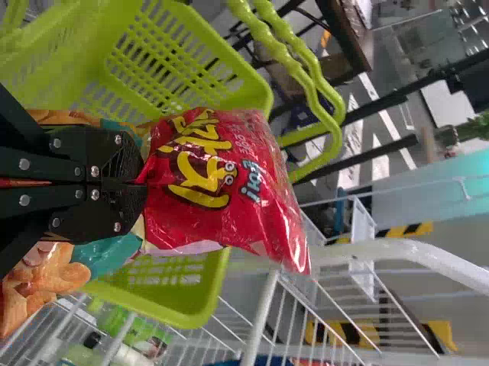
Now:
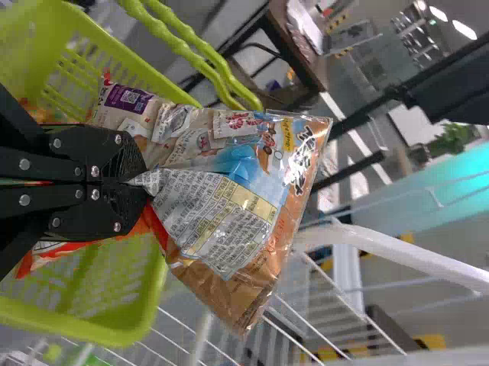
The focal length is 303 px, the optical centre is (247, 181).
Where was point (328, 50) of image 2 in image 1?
[377, 24]
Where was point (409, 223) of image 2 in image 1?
[432, 212]
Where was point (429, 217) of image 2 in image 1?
[454, 208]
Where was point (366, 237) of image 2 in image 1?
[439, 260]
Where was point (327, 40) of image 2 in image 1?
[377, 11]
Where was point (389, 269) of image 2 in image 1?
hidden
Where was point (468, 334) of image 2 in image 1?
[477, 326]
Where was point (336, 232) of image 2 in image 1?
[408, 251]
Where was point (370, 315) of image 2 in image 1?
[385, 300]
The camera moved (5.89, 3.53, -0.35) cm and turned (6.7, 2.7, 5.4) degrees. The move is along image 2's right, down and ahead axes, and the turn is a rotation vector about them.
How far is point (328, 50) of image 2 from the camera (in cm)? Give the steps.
In image 1: (377, 24)
Lens distortion: small
Corrected for the turn = (377, 24) rotated by (-6.7, -2.7, -5.4) degrees = (342, 59)
Shift in x = 342 − 328 = 14 px
Pixels from centre = 342 − 247 = 95 px
Depth = (focal length × move right − pixels from centre × move ahead) / shift = (303 × 5.89 − 95 × (-0.35)) / 14 = (1784.67 − (-33.25)) / 14 = 1817.92 / 14 = 129.9 cm
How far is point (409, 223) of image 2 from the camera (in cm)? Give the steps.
In image 1: (432, 212)
Lens distortion: small
Corrected for the turn = (432, 212) rotated by (-6.7, -2.7, -5.4) degrees = (419, 230)
Shift in x = 419 − 409 = 10 px
Pixels from centre = 419 − 247 = 172 px
Depth = (focal length × move right − pixels from centre × move ahead) / shift = (303 × 5.89 − 172 × (-0.35)) / 10 = (1784.67 − (-60.2)) / 10 = 1844.87 / 10 = 184.5 cm
